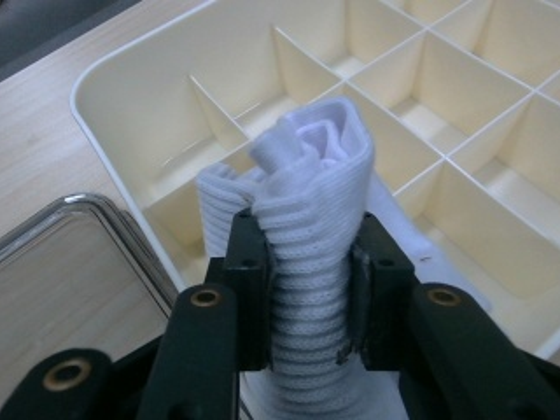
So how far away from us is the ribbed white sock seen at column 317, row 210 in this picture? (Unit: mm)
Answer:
85 millimeters
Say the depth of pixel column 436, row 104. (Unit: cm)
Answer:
22.2 centimeters
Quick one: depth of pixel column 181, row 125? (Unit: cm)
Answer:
22.0 centimeters
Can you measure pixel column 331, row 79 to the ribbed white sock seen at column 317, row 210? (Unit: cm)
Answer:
13.1 centimeters
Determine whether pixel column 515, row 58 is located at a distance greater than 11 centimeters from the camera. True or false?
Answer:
true
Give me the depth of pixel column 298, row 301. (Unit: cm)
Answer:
8.7 centimeters
